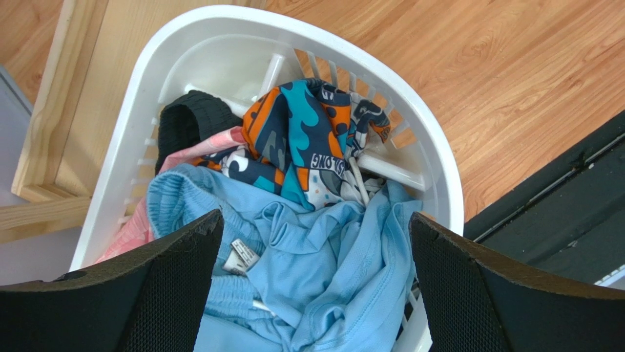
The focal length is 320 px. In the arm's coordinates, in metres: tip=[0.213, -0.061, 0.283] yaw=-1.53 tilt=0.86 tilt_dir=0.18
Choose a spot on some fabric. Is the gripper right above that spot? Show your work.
Fabric: pixel (316, 220)
Going straight down, the gripper lands at: (344, 192)
Error right in the picture ≈ -0.028 m
Error up in the picture ≈ -0.029 m
Picture right, in the arm's axes = (cos(yaw), sin(yaw)) = (cos(-1.53), sin(-1.53)) = (0.041, -0.999)
Picture up, in the arm's axes = (-sin(yaw), cos(yaw)) = (0.999, 0.041)
Move = error right * picture right + error up * picture up = -0.028 * (0.041, -0.999) + (-0.029) * (0.999, 0.041) = (-0.030, 0.027) m
New position = tip + move = (0.213, -0.061) + (-0.030, 0.027) = (0.183, -0.034) m
Length of the move = sqrt((-0.030)^2 + 0.027^2) = 0.040 m
Lined up (within 0.02 m)? 0.040 >= 0.02, so no
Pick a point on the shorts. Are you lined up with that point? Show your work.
Shorts: pixel (330, 272)
Going straight down, the gripper lands at: (344, 192)
Error right in the picture ≈ -0.013 m
Error up in the picture ≈ -0.085 m
Picture right, in the arm's axes = (cos(yaw), sin(yaw)) = (cos(-1.53), sin(-1.53)) = (0.041, -0.999)
Picture up, in the arm's axes = (-sin(yaw), cos(yaw)) = (0.999, 0.041)
Move = error right * picture right + error up * picture up = -0.013 * (0.041, -0.999) + (-0.085) * (0.999, 0.041) = (-0.085, 0.010) m
New position = tip + move = (0.213, -0.061) + (-0.085, 0.010) = (0.128, -0.051) m
Length of the move = sqrt((-0.085)^2 + 0.010^2) = 0.086 m
Lined up (within 0.02 m)? 0.086 >= 0.02, so no
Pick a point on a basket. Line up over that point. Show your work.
Basket: pixel (219, 22)
Going straight down, the gripper lands at: (344, 192)
Error right in the picture ≈ -0.110 m
Error up in the picture ≈ 0.155 m
Picture right, in the arm's axes = (cos(yaw), sin(yaw)) = (cos(-1.53), sin(-1.53)) = (0.041, -0.999)
Picture up, in the arm's axes = (-sin(yaw), cos(yaw)) = (0.999, 0.041)
Move = error right * picture right + error up * picture up = -0.110 * (0.041, -0.999) + 0.155 * (0.999, 0.041) = (0.150, 0.116) m
New position = tip + move = (0.213, -0.061) + (0.150, 0.116) = (0.363, 0.055) m
Length of the move = sqrt(0.150^2 + 0.116^2) = 0.190 m
Already lined up (within 0.02 m)? 0.190 >= 0.02, so no
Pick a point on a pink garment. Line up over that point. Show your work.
Pink garment: pixel (197, 150)
Going straight down, the gripper lands at: (344, 192)
Error right in the picture ≈ -0.143 m
Error up in the picture ≈ 0.041 m
Picture right, in the arm's axes = (cos(yaw), sin(yaw)) = (cos(-1.53), sin(-1.53)) = (0.041, -0.999)
Picture up, in the arm's axes = (-sin(yaw), cos(yaw)) = (0.999, 0.041)
Move = error right * picture right + error up * picture up = -0.143 * (0.041, -0.999) + 0.041 * (0.999, 0.041) = (0.035, 0.145) m
New position = tip + move = (0.213, -0.061) + (0.035, 0.145) = (0.248, 0.084) m
Length of the move = sqrt(0.035^2 + 0.145^2) = 0.149 m
Already lined up (within 0.02 m)? 0.149 >= 0.02, so no
